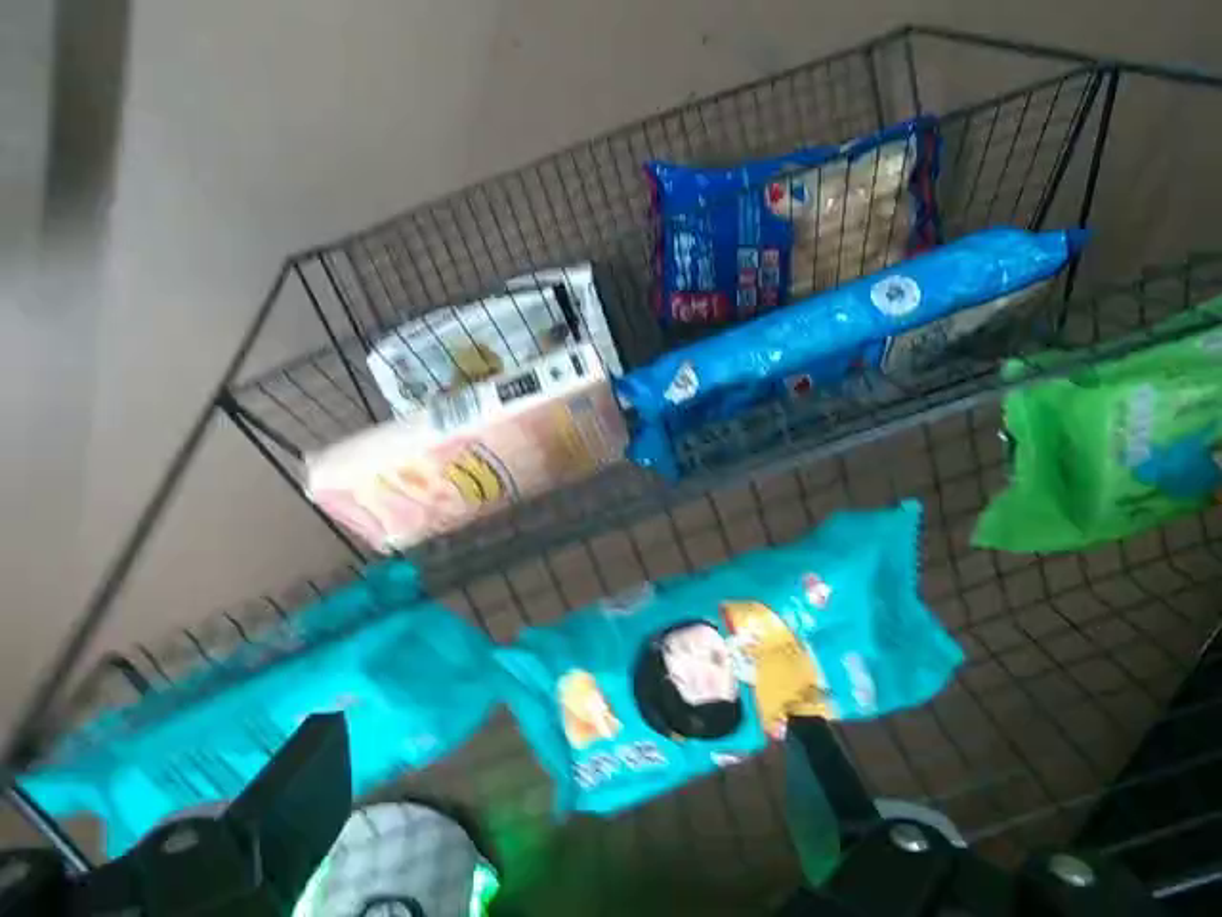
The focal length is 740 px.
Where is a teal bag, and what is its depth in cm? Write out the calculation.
Location: (663, 682)
Edge pixels: (523, 734), (917, 594)
Size in the image = sqrt((917 - 523)^2 + (734 - 594)^2) = 418 px
Actual size: about 11.4 cm
Distance from the camera = focal length * actual size / size in the image = 740 * 11.4 / 418 = 20.2 cm
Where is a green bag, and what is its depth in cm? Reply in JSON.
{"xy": [1117, 438], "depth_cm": 17.3}
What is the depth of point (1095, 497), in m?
0.180
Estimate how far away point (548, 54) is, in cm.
46.8
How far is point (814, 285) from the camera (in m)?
0.478
